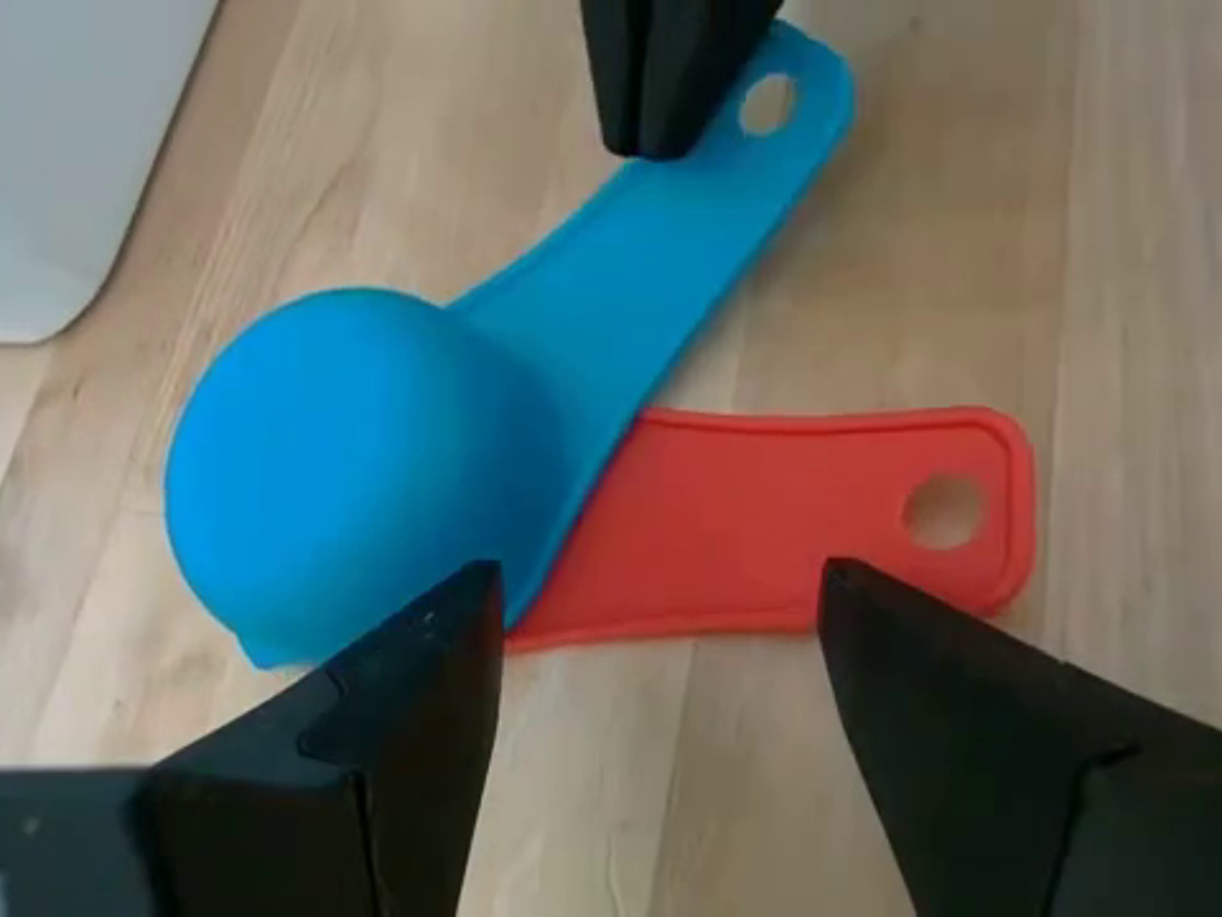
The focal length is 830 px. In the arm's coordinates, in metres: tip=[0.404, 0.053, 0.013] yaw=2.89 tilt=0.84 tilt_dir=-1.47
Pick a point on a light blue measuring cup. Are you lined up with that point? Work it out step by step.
Light blue measuring cup: pixel (398, 431)
Where the gripper would land if lowered straight down: (707, 644)
Gap right in the picture ≈ -0.037 m
Gap up in the picture ≈ 0.028 m
Picture right, in the arm's axes = (cos(yaw), sin(yaw)) = (cos(2.89), sin(2.89)) = (-0.969, 0.249)
Picture up, in the arm's axes = (-sin(yaw), cos(yaw)) = (-0.249, -0.969)
Move = gap right × picture right + gap up × picture up = -0.037 × (-0.969, 0.249) + 0.028 × (-0.249, -0.969) = (0.029, -0.036) m
New position = tip + move = (0.404, 0.053) + (0.029, -0.036) = (0.433, 0.017) m
Length of the move = √(0.029² + (-0.036)²) = 0.046 m
Lined up (within 0.02 m)? 0.046 ≥ 0.02, so no
